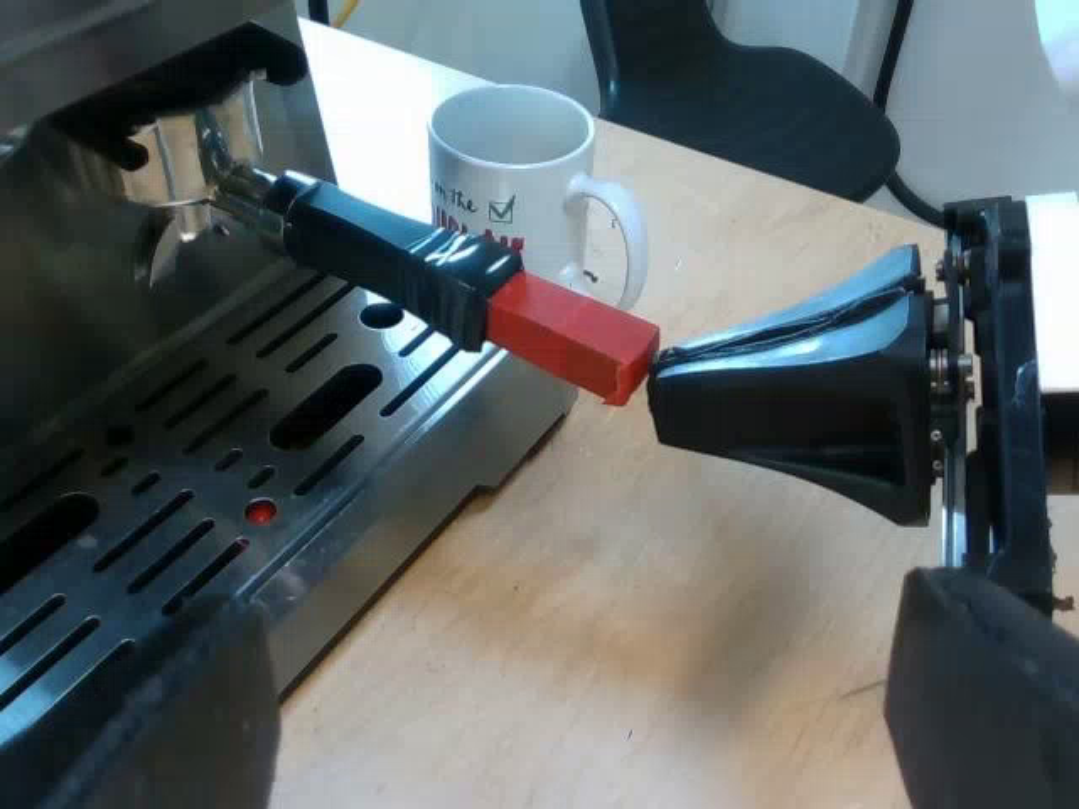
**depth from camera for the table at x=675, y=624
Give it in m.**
0.401m

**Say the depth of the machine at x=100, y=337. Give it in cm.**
38.8cm

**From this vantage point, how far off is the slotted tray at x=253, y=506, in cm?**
36.2cm

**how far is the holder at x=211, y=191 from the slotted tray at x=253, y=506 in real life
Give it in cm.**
11.0cm

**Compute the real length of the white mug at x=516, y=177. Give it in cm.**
11.6cm

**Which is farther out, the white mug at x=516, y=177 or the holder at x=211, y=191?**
the white mug

